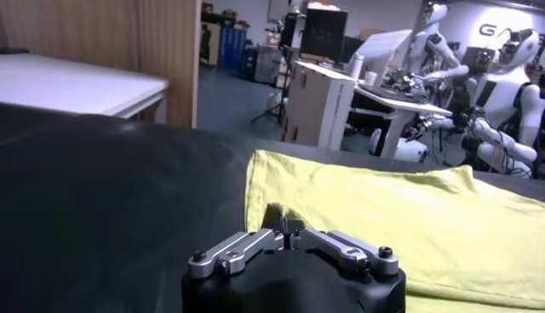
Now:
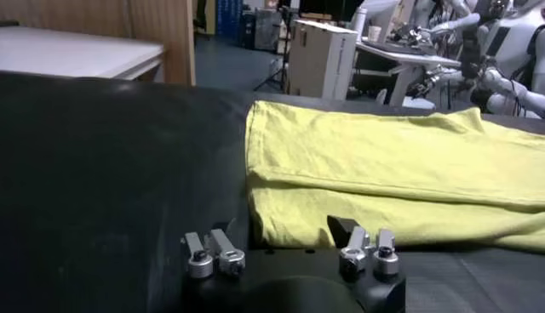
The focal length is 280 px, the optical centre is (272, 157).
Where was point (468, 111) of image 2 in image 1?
[461, 169]
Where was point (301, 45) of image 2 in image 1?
[301, 86]
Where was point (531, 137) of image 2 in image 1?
[523, 200]
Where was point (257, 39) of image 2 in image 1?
[257, 72]
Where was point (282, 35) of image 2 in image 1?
[281, 70]
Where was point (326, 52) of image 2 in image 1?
[325, 96]
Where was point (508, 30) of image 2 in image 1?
[495, 84]
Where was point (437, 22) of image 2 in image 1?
[429, 70]
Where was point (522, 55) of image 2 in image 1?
[509, 108]
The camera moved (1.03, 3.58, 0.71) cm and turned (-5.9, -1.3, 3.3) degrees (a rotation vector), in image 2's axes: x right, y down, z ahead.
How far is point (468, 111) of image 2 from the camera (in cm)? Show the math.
Same point in image 1: (461, 169)
Lens distortion: small
Without the rotation = (461, 169) rotated by (5.9, 1.3, -3.3) degrees = (471, 129)
Parallax in y = 129 - 111 = 18 px
Pixels from centre = 129 - 157 = -28 px
Depth = (focal length * move down - pixels from centre * move ahead) / parallax = (280 * 3.58 - (-28) * 0.71) / 18 = (1002.4 - (-19.88)) / 18 = 1022.28 / 18 = 56.8 cm
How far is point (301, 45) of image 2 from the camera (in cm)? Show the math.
Same point in image 1: (301, 86)
Lens distortion: small
Without the rotation = (301, 86) rotated by (5.9, 1.3, -3.3) degrees = (303, 52)
Parallax in y = 52 - 45 = 7 px, too small to triangulate
Estimated depth ~ 146.4 cm
